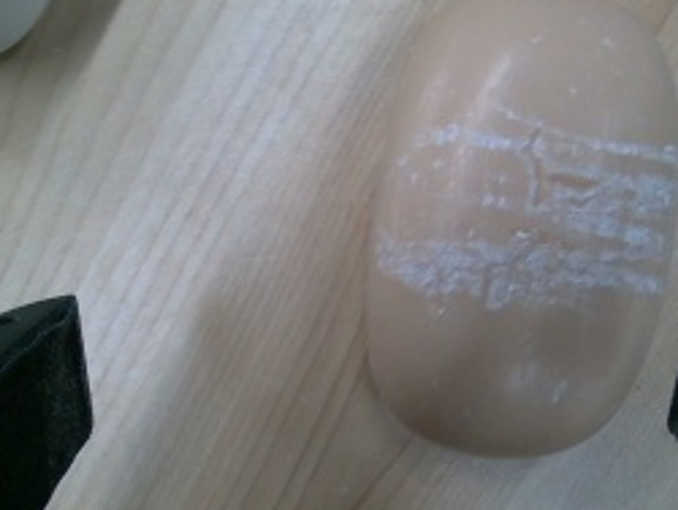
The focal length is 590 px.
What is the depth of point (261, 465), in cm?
13.6
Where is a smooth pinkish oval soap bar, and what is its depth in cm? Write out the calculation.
Position in the image: (527, 196)
Opposite edges: (374, 202), (670, 239)
Apparent size = √((670 − 374)² + (239 − 202)²) = 298 px
Real size ≈ 5.4 cm
Depth = focal length × real size ÷ apparent size = 590 × 5.4 ÷ 298 = 10.7 cm
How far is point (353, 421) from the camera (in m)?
0.134
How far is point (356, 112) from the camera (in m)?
0.129
